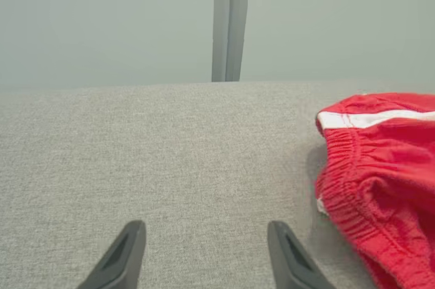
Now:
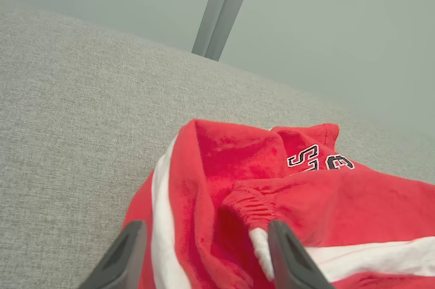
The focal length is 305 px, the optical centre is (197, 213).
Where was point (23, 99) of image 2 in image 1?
[47, 169]
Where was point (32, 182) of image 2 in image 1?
[57, 238]
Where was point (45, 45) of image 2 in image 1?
[65, 118]
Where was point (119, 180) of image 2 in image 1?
[134, 217]
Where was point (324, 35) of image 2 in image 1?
[340, 19]
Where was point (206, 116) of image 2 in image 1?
[216, 136]
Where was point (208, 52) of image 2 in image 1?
[227, 74]
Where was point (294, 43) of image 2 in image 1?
[310, 38]
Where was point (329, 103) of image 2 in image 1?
[356, 83]
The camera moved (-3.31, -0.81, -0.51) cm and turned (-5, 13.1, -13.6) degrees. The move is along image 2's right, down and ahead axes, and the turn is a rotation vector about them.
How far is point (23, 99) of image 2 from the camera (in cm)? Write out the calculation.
Match in image 1: (47, 169)
Lens distortion: small
Corrected for the turn = (47, 169) rotated by (5, -13.1, 13.6) degrees = (-35, 83)
Shift in x = -35 - 23 = -58 px
Pixels from centre = -35 - 197 = -232 px
Depth = (focal length × move right - pixels from centre × move ahead) / shift = (305 × (-3.31) - (-232) × (-0.51)) / (-58) = (-1009.55 - 118.32) / (-58) = -1127.87 / (-58) = 19.4 cm
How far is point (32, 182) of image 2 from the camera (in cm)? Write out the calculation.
Match in image 1: (57, 238)
Lens distortion: small
Corrected for the turn = (57, 238) rotated by (5, -13.1, 13.6) degrees = (-38, 165)
Shift in x = -38 - 32 = -70 px
Pixels from centre = -38 - 197 = -235 px
Depth = (focal length × move right - pixels from centre × move ahead) / shift = (305 × (-3.31) - (-235) × (-0.51)) / (-70) = (-1009.55 - 119.85) / (-70) = -1129.4 / (-70) = 16.1 cm
